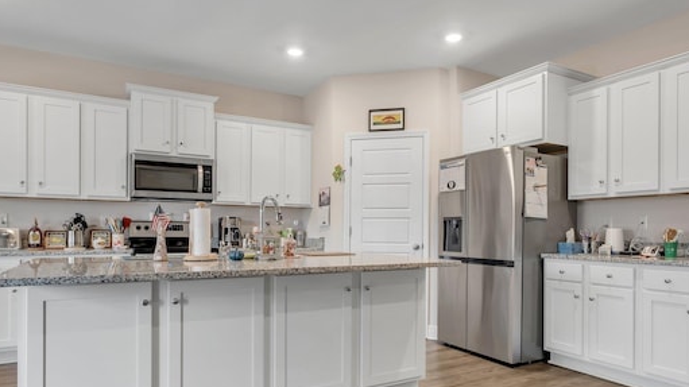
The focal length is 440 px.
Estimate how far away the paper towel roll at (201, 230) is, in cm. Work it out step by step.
Edge pixels: (199, 202), (200, 256)
Actual span ~ 31.4 cm
Apparent span = sqrt((200 - 199)**2 + (256 - 202)**2) = 54 px
Distance = focal length * actual span / apparent span = 440 * 31.4 / 54 = 255.9 cm
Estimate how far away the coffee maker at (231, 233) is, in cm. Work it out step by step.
Edge pixels: (230, 215), (230, 246)
Actual span ~ 35.8 cm
Apparent span = 246 - 215 = 31 px
Distance = focal length * actual span / apparent span = 440 * 35.8 / 31 = 508.1 cm
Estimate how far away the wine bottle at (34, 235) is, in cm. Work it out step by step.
Edge pixels: (35, 218), (33, 248)
Actual span ~ 27.9 cm
Apparent span = sqrt((35 - 33)**2 + (248 - 218)**2) = 30 px
Distance = focal length * actual span / apparent span = 440 * 27.9 / 30 = 409.2 cm
